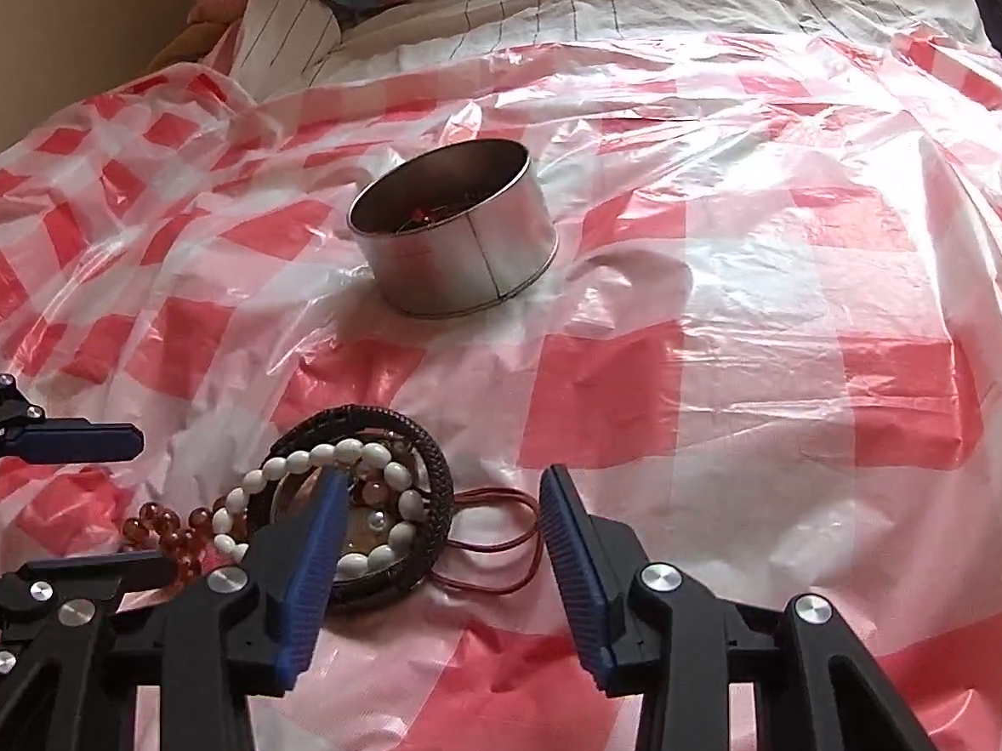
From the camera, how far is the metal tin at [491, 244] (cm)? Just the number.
22.8
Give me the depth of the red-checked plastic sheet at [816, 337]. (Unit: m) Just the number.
0.149
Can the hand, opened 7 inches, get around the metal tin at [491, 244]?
Yep.
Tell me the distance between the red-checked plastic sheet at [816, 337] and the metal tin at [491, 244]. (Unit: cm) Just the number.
14.1
